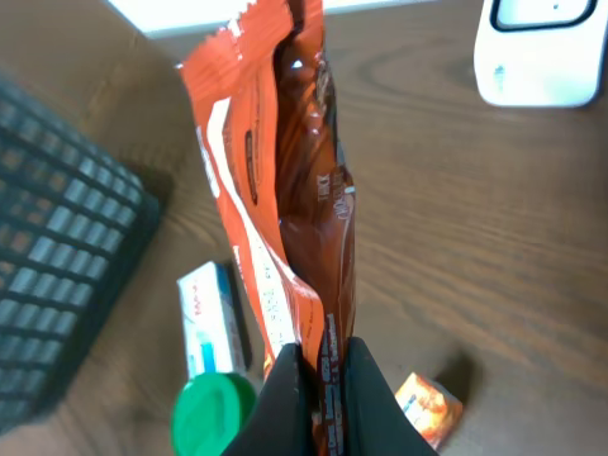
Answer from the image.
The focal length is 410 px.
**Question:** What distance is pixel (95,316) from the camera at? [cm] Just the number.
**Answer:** 50.1

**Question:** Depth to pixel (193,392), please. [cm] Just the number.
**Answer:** 30.5

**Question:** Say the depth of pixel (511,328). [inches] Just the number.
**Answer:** 11.2

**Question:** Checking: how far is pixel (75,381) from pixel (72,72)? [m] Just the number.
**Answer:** 0.566

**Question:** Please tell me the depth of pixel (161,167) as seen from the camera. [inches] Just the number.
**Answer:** 24.0

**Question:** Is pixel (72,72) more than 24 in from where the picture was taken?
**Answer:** Yes.

